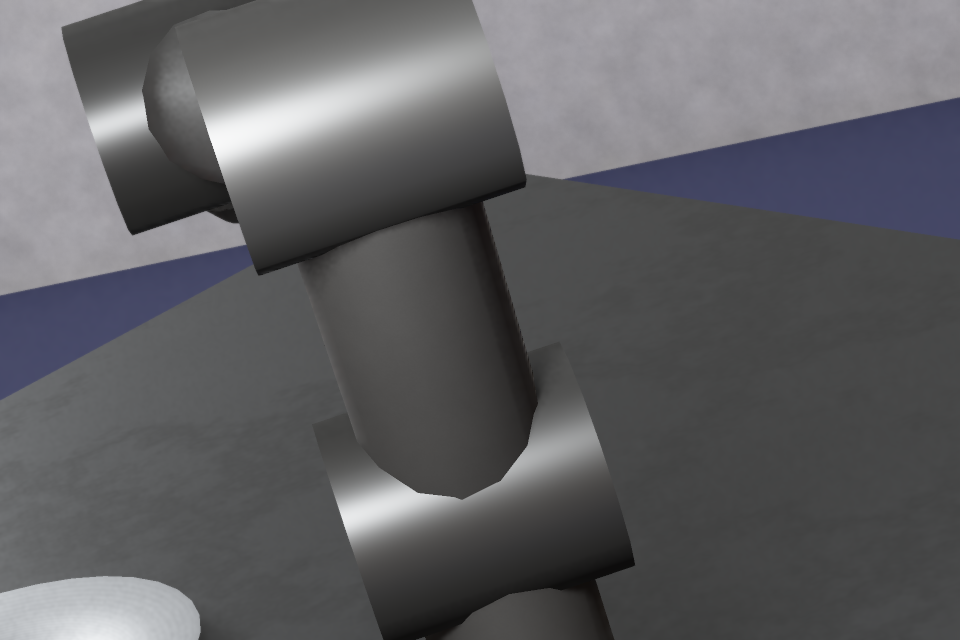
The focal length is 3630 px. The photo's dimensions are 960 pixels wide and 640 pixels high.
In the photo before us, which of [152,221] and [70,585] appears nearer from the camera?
[152,221]

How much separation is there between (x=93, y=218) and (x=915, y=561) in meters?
3.18

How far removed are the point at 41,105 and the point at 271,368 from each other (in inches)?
103.16

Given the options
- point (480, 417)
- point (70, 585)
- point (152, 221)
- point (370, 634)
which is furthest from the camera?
point (70, 585)

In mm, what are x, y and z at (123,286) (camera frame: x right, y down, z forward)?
(-462, -43, 4706)

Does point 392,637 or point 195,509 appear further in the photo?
point 195,509

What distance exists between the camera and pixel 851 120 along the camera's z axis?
447.5 centimetres

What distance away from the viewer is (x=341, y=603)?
1.80 m

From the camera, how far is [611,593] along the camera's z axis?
5.638 ft

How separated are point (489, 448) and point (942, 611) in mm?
296

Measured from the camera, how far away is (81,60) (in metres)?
1.56

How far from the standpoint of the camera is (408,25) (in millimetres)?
1299

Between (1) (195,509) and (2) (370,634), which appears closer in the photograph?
(2) (370,634)

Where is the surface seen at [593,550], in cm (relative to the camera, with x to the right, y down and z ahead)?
(4.5, 9.1, 142.8)

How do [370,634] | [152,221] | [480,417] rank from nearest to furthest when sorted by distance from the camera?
[480,417] < [152,221] < [370,634]

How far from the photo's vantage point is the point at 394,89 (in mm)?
1294

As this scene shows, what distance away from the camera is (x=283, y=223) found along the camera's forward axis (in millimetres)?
1306

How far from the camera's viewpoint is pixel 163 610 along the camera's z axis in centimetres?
182.0

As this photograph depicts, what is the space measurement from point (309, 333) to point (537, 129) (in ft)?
7.95

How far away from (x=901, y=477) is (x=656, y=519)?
0.12 meters

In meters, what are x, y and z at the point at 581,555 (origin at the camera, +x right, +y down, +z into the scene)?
(0.040, 0.093, 1.428)

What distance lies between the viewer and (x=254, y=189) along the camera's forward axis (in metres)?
1.30

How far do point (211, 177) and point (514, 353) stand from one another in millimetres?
191
